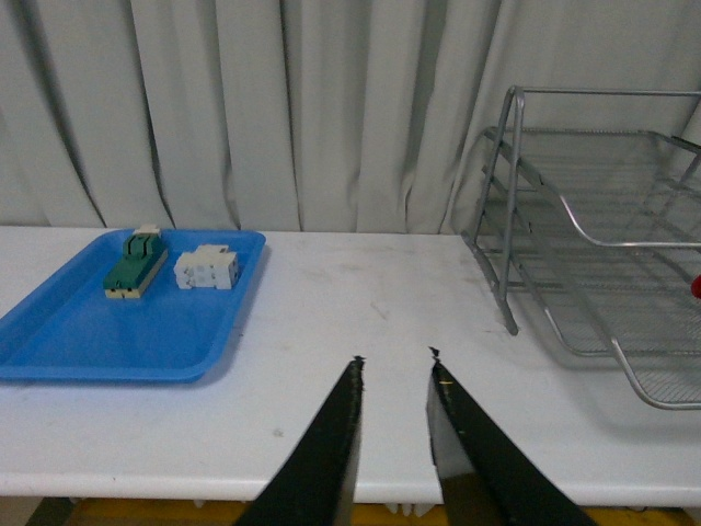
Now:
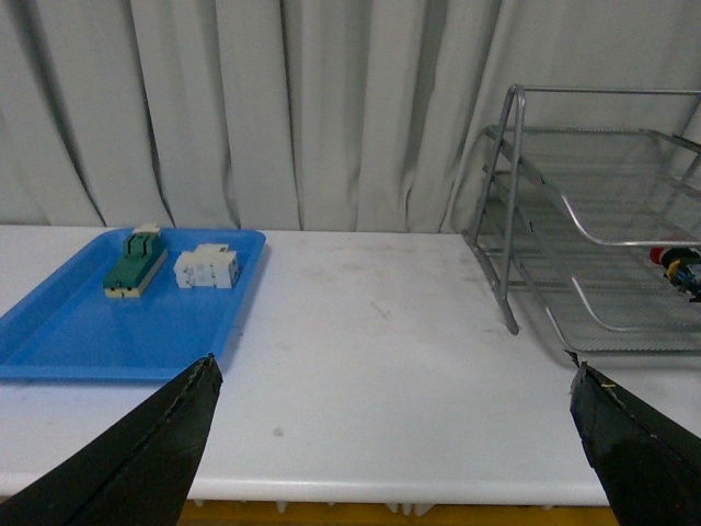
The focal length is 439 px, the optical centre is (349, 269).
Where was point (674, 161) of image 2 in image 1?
[673, 162]
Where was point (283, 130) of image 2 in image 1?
[283, 132]
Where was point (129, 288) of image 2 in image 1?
[130, 289]
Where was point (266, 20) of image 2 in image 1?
[266, 21]
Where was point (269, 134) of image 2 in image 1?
[269, 135]
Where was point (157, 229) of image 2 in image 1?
[157, 230]
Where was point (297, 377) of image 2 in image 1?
[297, 378]
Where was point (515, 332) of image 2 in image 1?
[514, 333]
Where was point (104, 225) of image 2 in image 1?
[104, 226]
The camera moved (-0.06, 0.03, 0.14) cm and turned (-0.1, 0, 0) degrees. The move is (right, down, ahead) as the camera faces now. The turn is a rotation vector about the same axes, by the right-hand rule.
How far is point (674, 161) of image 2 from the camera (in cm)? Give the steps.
In image 1: (673, 162)
Lens distortion: small
With the camera's turn undone = (673, 162) rotated by (0.1, 0, 0) degrees = (673, 161)
Shift in x = 673 − 674 = -1 px, too small to triangulate
Estimated depth ≈ 63.5 cm
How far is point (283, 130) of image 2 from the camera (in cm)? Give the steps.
In image 1: (283, 132)
Lens distortion: small
With the camera's turn undone = (283, 132) rotated by (0.1, 0, 0) degrees = (283, 131)
Shift in y = 131 − 130 = 1 px, too small to triangulate
Estimated depth ≈ 64.6 cm
